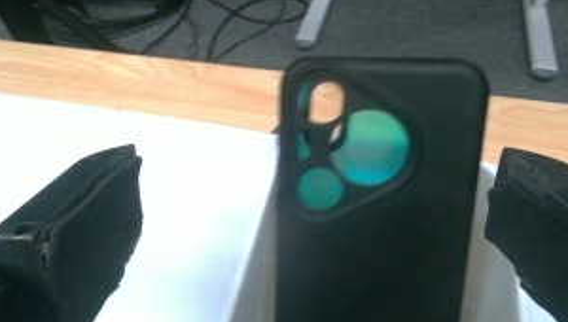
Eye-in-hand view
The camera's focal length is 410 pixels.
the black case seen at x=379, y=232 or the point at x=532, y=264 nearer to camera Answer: point at x=532, y=264
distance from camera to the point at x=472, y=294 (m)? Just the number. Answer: 0.181
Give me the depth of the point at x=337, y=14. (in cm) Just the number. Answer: 153.7
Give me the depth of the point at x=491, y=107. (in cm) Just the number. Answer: 35.1
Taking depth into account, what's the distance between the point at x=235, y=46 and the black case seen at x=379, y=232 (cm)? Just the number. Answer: 137.3
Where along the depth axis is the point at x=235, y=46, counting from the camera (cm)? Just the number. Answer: 145.0
